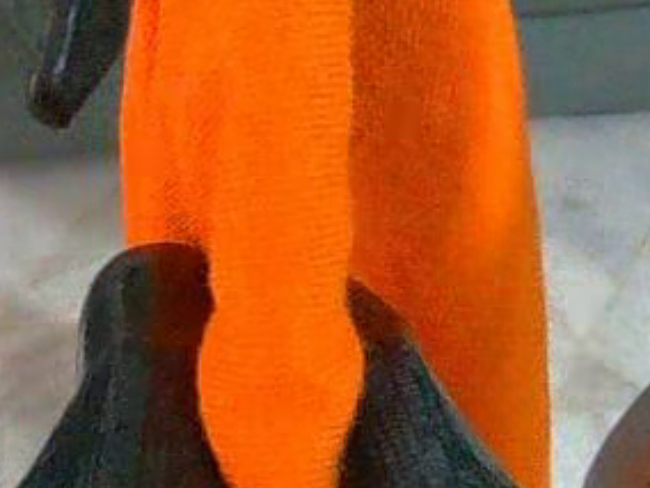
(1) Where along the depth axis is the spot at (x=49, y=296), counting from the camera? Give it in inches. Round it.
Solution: 39 inches
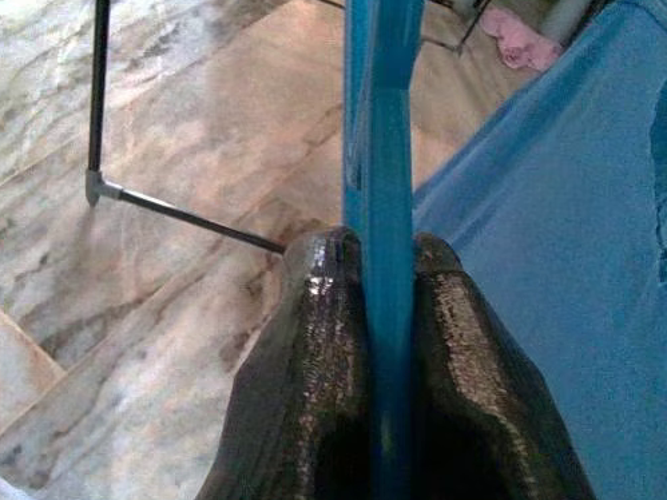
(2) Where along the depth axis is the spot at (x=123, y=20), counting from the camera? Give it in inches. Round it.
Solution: 41 inches
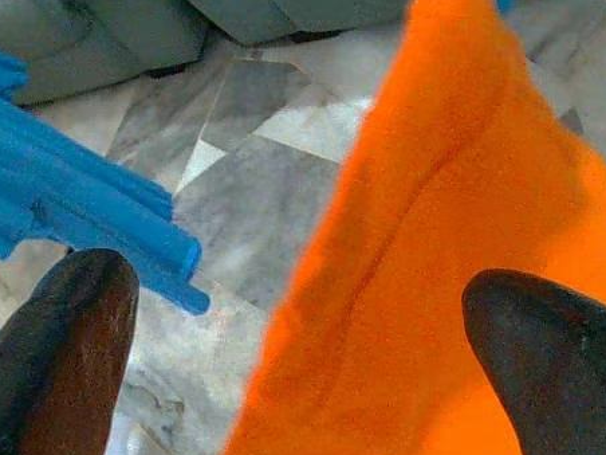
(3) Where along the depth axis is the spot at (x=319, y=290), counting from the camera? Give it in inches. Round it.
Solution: 5 inches
